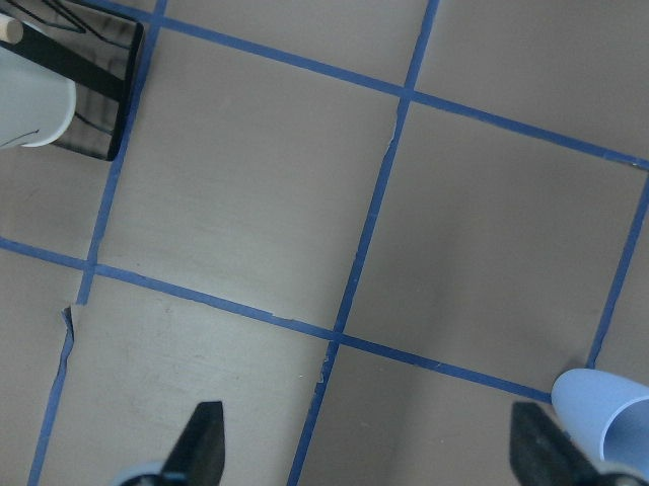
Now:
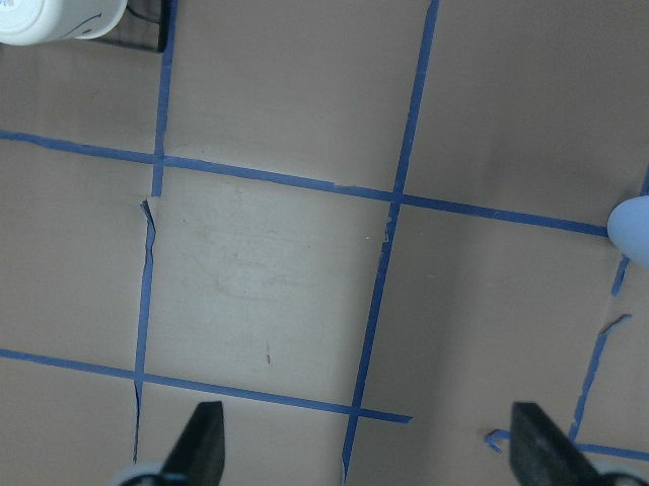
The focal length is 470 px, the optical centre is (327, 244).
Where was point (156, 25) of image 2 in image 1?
[108, 136]
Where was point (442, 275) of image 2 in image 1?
[376, 425]
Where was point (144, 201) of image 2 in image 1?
[67, 309]
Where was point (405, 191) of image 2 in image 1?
[345, 331]
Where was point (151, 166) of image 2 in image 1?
[81, 272]
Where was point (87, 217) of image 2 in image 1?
[3, 317]
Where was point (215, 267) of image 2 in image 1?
[132, 388]
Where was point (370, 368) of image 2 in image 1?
out of view
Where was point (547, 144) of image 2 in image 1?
[494, 301]
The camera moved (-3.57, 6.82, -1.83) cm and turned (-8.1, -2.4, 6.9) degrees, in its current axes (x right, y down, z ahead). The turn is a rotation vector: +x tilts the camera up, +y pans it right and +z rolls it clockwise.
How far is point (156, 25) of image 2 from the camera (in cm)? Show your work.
In image 1: (108, 136)
Lens distortion: small
Without the rotation = (108, 136) rotated by (8.1, 2.4, -6.9) degrees = (108, 93)
Shift in y = 93 − 25 = 68 px
Pixels from centre = 93 − 244 = -151 px
Depth = (focal length × move down − pixels from centre × move ahead) / shift = (470 × 6.82 − (-151) × (-1.83)) / 68 = (3205.4 − 276.33) / 68 = 2929.07 / 68 = 43.1 cm
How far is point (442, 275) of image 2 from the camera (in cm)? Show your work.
In image 1: (376, 425)
Lens distortion: small
Without the rotation = (376, 425) rotated by (8.1, 2.4, -6.9) degrees = (410, 345)
Shift in y = 345 − 275 = 70 px
Pixels from centre = 345 − 244 = 101 px
Depth = (focal length × move down − pixels from centre × move ahead) / shift = (470 × 6.82 − 101 × (-1.83)) / 70 = (3205.4 − (-184.83)) / 70 = 3390.23 / 70 = 48.4 cm
